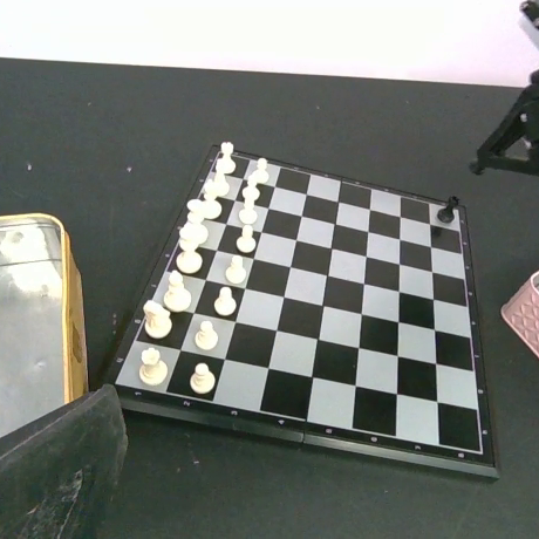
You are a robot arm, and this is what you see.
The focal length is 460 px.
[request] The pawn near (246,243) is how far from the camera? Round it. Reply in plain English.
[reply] By my estimate, the pawn near (246,243) is 15 in from the camera.
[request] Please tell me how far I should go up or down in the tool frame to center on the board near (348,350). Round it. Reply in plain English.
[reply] For the arm to point straight at the board near (348,350), its up/down shift in the end effector's frame is 6 in down.
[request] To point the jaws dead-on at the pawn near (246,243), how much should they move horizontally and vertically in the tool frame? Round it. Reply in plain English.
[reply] In the gripper's frame, pointing the fingers straight at the pawn near (246,243) calls for a shift of 3 in left and 3 in down.
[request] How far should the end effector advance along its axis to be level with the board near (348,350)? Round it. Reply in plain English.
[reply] The forward distance from the fingertips along the gripper's axis to the board is 8 in.
